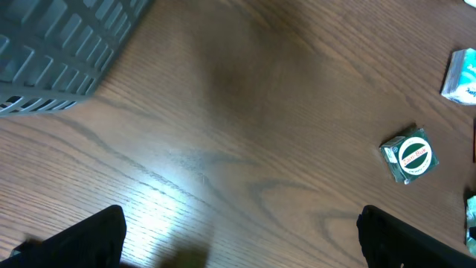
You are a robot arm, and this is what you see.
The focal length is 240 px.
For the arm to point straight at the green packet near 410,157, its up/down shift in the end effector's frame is 11.3 cm down.
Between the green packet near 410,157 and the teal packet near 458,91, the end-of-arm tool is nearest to the green packet.
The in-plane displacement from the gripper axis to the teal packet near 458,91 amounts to 32.7 cm right and 2.8 cm down.
